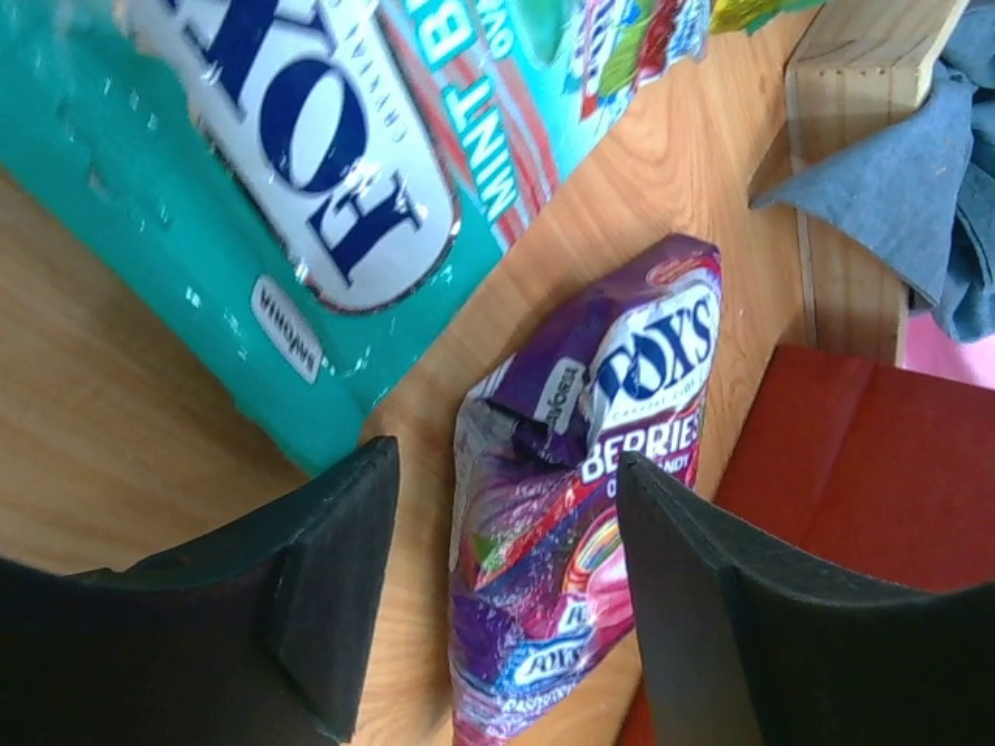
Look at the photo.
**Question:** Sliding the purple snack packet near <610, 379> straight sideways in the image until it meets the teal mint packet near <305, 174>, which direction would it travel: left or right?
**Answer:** left

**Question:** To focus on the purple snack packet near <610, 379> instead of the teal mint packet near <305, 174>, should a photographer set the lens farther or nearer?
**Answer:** farther

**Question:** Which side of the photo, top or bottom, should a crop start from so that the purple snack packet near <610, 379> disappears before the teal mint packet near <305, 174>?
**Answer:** bottom

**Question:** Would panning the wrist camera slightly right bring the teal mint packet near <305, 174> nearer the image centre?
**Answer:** no

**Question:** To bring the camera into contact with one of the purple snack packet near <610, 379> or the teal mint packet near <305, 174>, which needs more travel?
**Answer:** the purple snack packet

